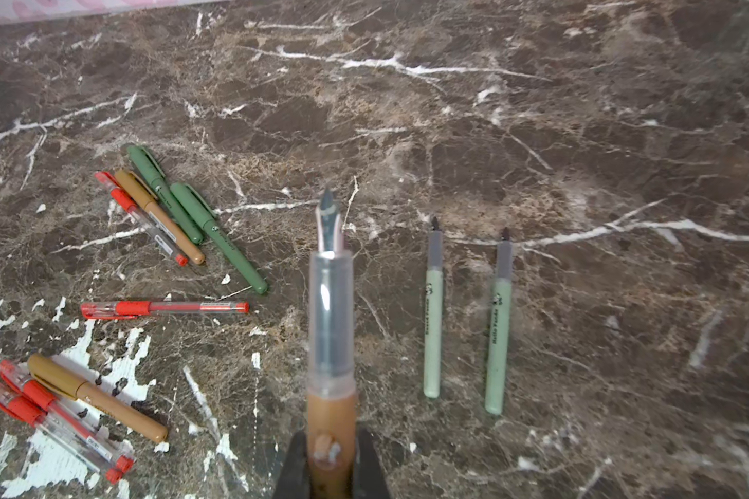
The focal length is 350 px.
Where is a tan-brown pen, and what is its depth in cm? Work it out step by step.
Pixel: (330, 430)
Opposite edges: (309, 361), (353, 362)
Apparent size = √((353 − 309)² + (362 − 361)²) = 44 px
True size ≈ 1.0 cm
Distance from the camera = focal length × true size / apparent size = 350 × 1.0 / 44 = 8.0 cm
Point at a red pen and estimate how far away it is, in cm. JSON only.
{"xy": [104, 310], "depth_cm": 29.4}
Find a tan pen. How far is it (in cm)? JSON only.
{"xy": [131, 184], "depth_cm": 33.8}
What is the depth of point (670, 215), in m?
0.254
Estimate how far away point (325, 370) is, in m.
0.079
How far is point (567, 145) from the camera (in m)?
0.290
